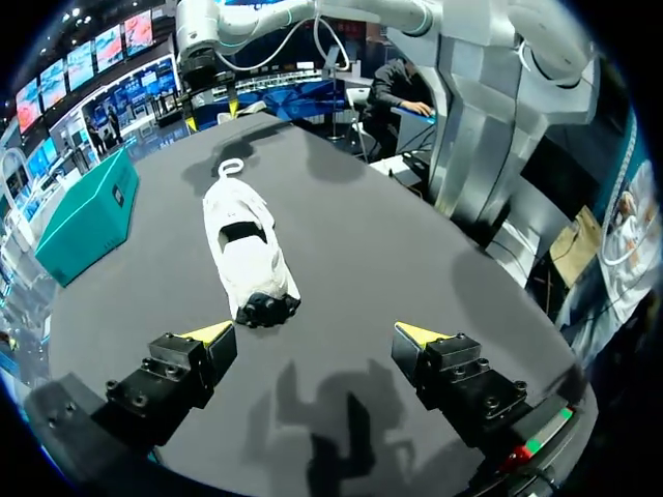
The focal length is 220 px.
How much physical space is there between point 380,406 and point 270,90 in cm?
274.7

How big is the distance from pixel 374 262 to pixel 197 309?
0.268 metres

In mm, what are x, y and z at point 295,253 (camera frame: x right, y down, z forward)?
(-43, 8, 333)

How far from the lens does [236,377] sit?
8.25 inches

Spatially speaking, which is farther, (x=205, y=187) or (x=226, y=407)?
(x=205, y=187)

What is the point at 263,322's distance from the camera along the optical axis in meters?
0.245

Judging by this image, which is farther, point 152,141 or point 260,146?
point 152,141

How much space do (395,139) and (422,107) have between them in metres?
0.436

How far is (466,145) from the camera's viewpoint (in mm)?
487

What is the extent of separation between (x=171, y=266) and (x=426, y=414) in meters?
0.433

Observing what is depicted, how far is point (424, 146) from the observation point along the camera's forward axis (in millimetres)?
1006

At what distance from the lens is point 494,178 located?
50.5 cm

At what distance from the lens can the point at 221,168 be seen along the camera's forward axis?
1.703 feet

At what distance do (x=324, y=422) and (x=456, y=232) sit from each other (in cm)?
37.5

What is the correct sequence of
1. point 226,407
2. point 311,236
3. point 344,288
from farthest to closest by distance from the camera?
point 311,236 → point 344,288 → point 226,407

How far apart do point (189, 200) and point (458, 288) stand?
0.566 m

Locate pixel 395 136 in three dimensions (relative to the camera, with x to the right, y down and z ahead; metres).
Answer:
(0.510, -0.801, 1.372)

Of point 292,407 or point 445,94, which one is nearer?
point 292,407

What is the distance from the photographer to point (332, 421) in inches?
7.05

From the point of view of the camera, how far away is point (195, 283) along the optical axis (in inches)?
11.57

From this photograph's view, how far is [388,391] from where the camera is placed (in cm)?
19.9

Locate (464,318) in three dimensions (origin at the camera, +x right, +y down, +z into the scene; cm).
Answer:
(19.8, 9.9, 25.1)

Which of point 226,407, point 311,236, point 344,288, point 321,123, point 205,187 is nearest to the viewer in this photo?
point 226,407
